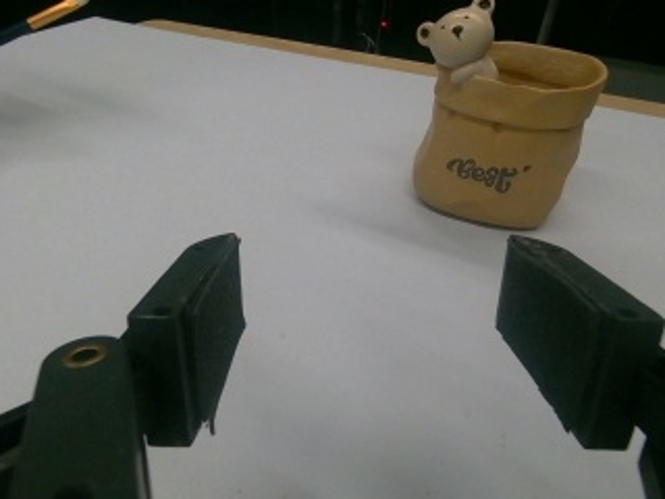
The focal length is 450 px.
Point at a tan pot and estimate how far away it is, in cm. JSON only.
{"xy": [495, 156], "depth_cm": 21.5}
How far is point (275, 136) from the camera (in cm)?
33.6
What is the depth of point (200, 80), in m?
0.432
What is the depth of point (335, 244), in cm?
23.6
